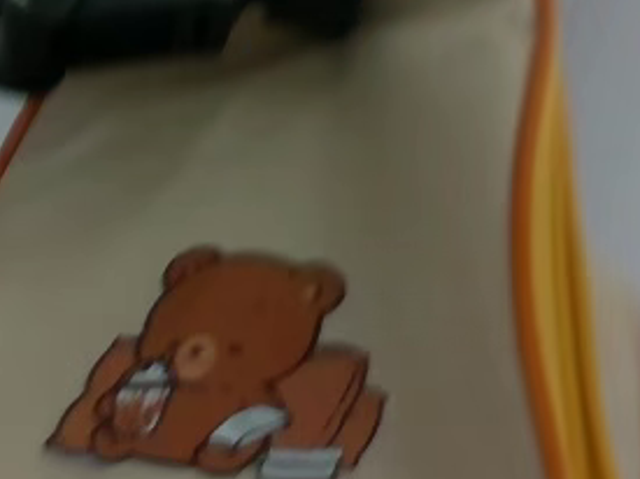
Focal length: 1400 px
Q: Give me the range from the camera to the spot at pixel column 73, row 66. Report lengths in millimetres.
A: 261
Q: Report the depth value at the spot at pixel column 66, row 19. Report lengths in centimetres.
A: 25.2
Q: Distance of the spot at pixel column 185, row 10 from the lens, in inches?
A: 10.3
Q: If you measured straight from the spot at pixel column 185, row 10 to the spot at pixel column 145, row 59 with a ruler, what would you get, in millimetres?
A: 13
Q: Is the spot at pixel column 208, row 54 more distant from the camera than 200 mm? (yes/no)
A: Yes
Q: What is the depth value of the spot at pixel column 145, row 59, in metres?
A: 0.268
